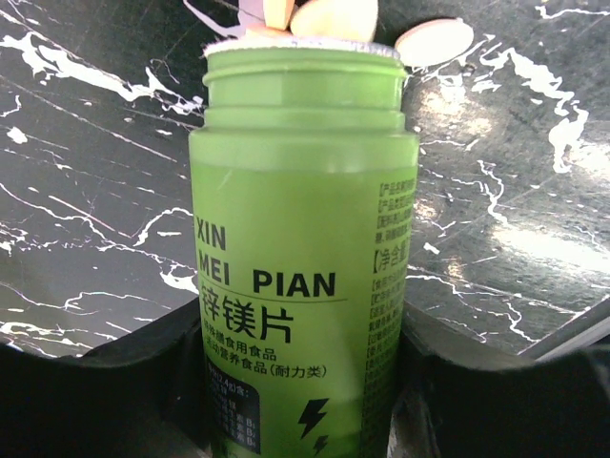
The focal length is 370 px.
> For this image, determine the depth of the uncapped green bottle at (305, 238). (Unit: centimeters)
6.5 centimeters
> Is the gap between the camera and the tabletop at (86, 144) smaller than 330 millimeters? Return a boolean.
true
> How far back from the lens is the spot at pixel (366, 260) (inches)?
2.8 inches
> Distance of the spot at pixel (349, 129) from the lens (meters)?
0.064 meters
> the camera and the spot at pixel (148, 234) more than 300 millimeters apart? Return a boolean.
false
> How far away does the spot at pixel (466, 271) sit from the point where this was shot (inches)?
6.5 inches
